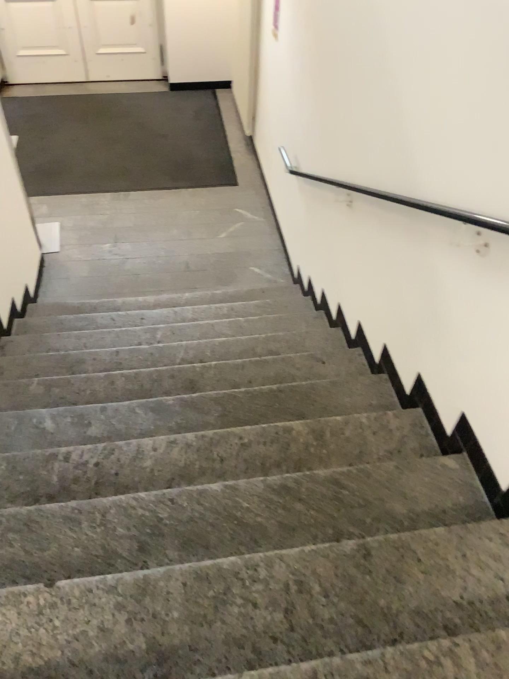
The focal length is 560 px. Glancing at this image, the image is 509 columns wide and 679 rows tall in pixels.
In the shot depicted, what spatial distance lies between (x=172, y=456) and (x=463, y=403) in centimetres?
103

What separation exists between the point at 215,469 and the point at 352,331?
1193 millimetres

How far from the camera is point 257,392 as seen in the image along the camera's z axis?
2533 millimetres

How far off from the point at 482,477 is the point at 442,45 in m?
1.36

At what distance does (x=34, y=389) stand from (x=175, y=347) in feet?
2.54

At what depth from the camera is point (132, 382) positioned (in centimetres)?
265

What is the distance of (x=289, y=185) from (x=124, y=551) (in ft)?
9.37

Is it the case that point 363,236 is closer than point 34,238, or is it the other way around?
point 363,236

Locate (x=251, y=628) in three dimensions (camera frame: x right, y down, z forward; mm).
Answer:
(-4, 712, 1351)

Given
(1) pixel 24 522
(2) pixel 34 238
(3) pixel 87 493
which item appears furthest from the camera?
(2) pixel 34 238

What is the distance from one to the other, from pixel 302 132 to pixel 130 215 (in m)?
1.99

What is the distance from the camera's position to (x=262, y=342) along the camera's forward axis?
3119 mm

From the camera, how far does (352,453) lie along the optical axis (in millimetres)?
2020

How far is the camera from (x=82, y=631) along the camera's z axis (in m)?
1.33

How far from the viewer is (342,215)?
286 centimetres

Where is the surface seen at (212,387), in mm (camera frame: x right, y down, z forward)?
(-191, 253, 2592)

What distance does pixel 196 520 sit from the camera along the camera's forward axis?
169cm

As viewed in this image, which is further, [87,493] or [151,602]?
[87,493]

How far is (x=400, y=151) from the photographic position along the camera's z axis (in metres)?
2.12

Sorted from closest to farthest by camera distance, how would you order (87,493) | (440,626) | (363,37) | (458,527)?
(440,626), (458,527), (87,493), (363,37)

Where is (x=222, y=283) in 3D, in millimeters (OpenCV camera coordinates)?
(-230, -364, 4211)

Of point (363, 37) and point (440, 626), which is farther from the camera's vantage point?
point (363, 37)

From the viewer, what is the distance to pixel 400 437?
206 centimetres
